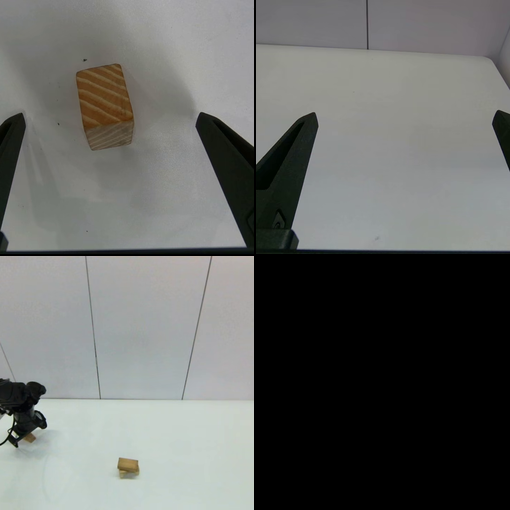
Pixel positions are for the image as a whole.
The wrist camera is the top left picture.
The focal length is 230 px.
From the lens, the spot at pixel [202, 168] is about 0.157 meters away.
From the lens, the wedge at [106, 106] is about 0.113 meters away.
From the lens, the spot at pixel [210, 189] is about 0.164 meters away.
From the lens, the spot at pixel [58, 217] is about 0.151 meters away.
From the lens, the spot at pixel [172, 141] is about 0.146 meters away.
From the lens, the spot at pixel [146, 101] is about 0.135 meters away.
